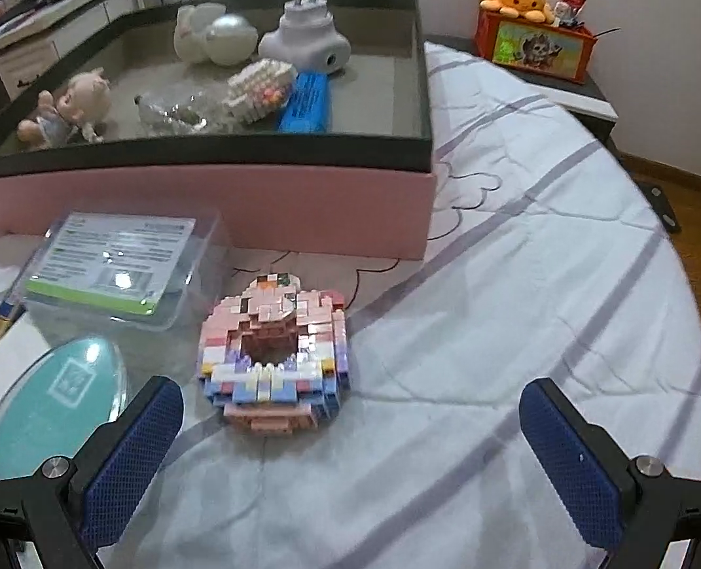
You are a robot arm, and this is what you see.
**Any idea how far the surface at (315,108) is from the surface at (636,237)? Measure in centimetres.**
Roughly 19.0 centimetres in a straight line.

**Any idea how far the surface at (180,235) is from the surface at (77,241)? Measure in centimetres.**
Roughly 5.1 centimetres in a straight line.

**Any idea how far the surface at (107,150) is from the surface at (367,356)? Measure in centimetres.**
Roughly 13.3 centimetres in a straight line.

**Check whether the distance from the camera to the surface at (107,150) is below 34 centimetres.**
Yes

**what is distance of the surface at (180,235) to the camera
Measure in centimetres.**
About 14.1 centimetres from the camera.

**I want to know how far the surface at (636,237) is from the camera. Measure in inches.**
Depth: 6.9 inches.

